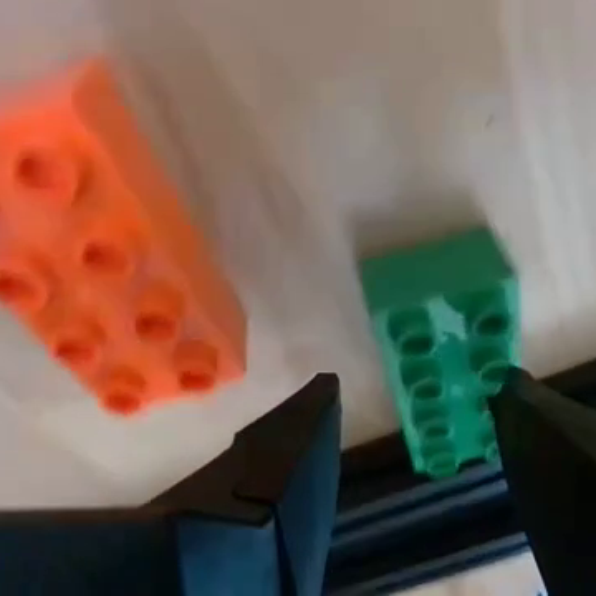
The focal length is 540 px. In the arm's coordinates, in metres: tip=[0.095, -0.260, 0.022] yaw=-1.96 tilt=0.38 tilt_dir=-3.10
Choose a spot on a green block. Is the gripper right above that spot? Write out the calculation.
Green block: at (444, 338)
Where the gripper would land: (407, 363)
Offset right in the picture ≈ 0.008 m
Offset up in the picture ≈ 0.005 m
Picture right, in the arm's axes = (cos(yaw), sin(yaw)) = (cos(-1.96), sin(-1.96)) = (-0.379, -0.925)
Picture up, in the arm's axes = (-sin(yaw), cos(yaw)) = (0.925, -0.379)
Move = offset right × picture right + offset up × picture up = 0.008 × (-0.379, -0.925) + 0.005 × (0.925, -0.379) = (0.002, -0.009) m
Target = tip + move = (0.095, -0.260) + (0.002, -0.009) = (0.097, -0.269) m
Distance to move = √(0.002² + (-0.009)²) = 0.009 m
Lined up (within 0.02 m)? 0.009 < 0.02, so yes
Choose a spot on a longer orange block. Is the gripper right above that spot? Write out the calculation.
Longer orange block: at (65, 232)
Where the gripper would land: (407, 363)
Offset right in the picture ≈ -0.058 m
Offset up in the picture ≈ 0.038 m
Picture right, in the arm's axes = (cos(yaw), sin(yaw)) = (cos(-1.96), sin(-1.96)) = (-0.379, -0.925)
Picture up, in the arm's axes = (-sin(yaw), cos(yaw)) = (0.925, -0.379)
Move = offset right × picture right + offset up × picture up = -0.058 × (-0.379, -0.925) + 0.038 × (0.925, -0.379) = (0.057, 0.039) m
Target = tip + move = (0.095, -0.260) + (0.057, 0.039) = (0.152, -0.221) m
Distance to move = √(0.057² + 0.039²) = 0.069 m
Lined up (within 0.02 m)? 0.069 ≥ 0.02, so no
